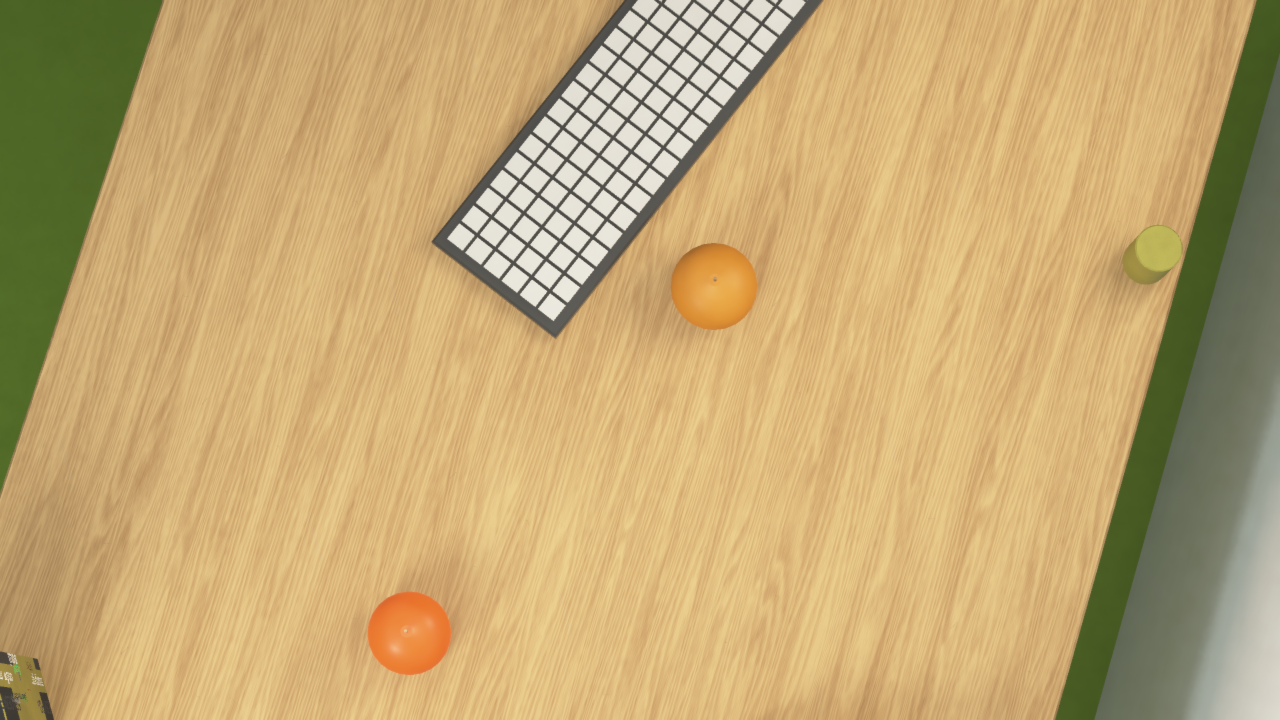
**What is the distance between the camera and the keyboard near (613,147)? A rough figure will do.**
From the lens, the keyboard near (613,147) is about 253 centimeters away.

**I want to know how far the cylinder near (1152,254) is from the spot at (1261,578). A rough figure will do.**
As the crow flies, the cylinder near (1152,254) to the spot at (1261,578) is 27 centimeters.

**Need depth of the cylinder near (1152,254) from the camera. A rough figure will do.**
Looking through the camera, the cylinder near (1152,254) is about 246 centimeters away.

